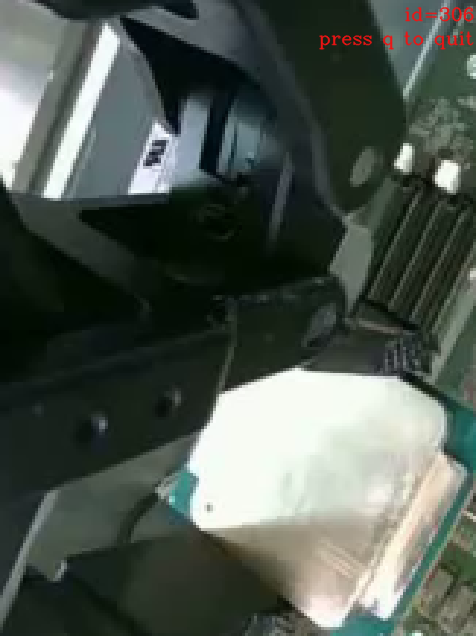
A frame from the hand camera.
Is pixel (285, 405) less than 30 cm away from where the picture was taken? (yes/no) yes
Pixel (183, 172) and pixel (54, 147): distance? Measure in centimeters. 13.0
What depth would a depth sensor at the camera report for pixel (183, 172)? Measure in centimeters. 11.0
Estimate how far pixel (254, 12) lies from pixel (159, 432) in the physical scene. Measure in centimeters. 3.9
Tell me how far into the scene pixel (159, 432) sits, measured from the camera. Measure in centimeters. 8.6
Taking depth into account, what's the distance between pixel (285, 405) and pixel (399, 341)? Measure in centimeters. 2.2
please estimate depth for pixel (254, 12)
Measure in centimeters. 7.9
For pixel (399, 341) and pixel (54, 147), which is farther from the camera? pixel (54, 147)
